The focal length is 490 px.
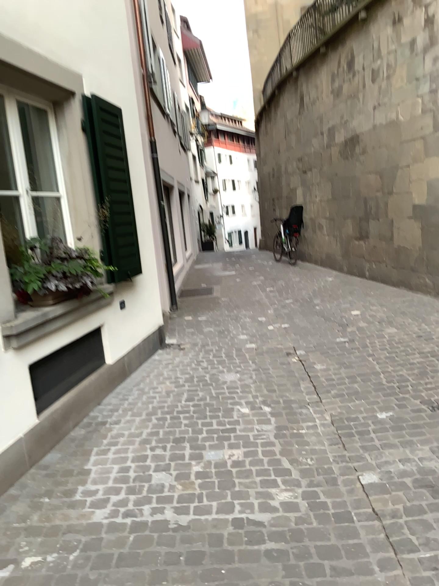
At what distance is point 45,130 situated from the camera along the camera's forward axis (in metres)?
3.76

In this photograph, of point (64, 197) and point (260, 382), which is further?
point (260, 382)

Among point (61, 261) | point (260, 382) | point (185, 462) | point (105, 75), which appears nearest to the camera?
point (185, 462)

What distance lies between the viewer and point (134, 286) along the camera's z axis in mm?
4785

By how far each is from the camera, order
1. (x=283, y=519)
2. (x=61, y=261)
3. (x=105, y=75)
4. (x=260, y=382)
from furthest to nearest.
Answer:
(x=105, y=75), (x=260, y=382), (x=61, y=261), (x=283, y=519)

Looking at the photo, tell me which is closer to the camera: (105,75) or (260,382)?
(260,382)

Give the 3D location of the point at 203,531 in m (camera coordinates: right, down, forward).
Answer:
(-0.08, 1.12, 2.28)

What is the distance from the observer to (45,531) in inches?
91.7

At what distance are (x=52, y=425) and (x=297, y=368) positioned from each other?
214cm

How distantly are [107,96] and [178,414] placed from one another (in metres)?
2.85

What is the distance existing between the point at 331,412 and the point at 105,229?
230 centimetres

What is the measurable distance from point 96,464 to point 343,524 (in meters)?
1.45

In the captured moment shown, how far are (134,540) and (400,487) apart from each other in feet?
4.42

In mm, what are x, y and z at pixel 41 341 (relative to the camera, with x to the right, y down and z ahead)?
(-1156, 321, 3148)

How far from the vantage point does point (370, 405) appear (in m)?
3.48

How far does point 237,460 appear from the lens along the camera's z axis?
9.43 feet

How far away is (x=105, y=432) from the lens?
10.8 ft

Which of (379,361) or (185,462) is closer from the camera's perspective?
(185,462)

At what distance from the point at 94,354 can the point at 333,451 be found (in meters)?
2.03

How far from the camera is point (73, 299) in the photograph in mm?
3352

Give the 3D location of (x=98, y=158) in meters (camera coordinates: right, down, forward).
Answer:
(-1.01, -1.10, 4.03)

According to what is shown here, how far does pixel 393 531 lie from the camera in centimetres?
221

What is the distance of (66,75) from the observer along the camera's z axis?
3605 millimetres
